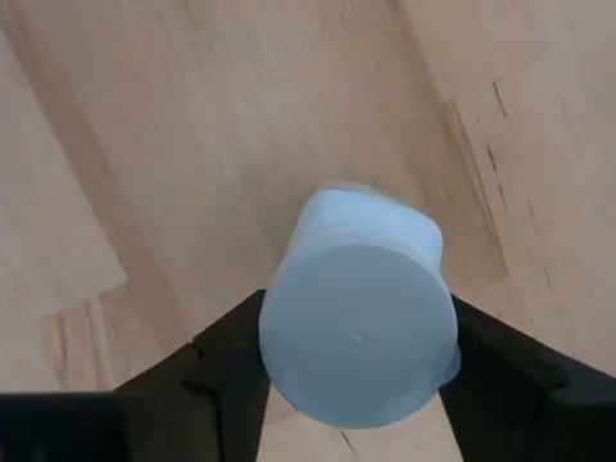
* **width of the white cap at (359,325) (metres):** 0.038
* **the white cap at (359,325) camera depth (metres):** 0.078
